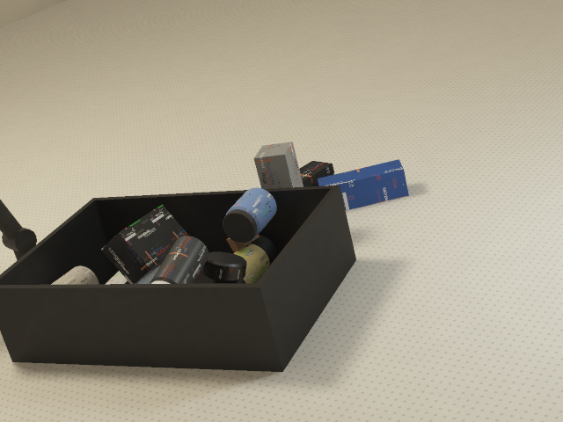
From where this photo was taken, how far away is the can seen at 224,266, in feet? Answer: 6.3
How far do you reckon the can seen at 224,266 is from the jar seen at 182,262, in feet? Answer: 0.3
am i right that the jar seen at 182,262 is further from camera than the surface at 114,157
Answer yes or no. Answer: No
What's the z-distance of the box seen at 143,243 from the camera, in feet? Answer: 6.4
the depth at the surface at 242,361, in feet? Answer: 5.9
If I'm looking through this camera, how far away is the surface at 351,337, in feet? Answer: 5.9
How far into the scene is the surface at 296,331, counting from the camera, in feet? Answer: 6.0
